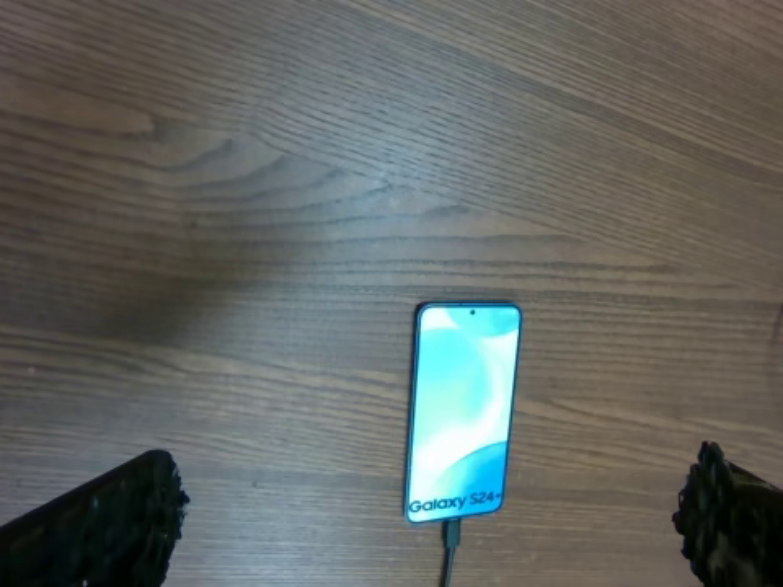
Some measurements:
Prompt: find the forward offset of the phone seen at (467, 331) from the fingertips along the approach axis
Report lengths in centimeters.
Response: around 23.8 cm

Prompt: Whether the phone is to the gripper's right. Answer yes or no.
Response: yes

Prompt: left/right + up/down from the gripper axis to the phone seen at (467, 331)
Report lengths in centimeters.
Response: 1.7 cm right / 10.7 cm down

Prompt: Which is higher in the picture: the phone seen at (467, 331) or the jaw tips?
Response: the phone seen at (467, 331)

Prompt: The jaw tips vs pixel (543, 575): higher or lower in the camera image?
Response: higher

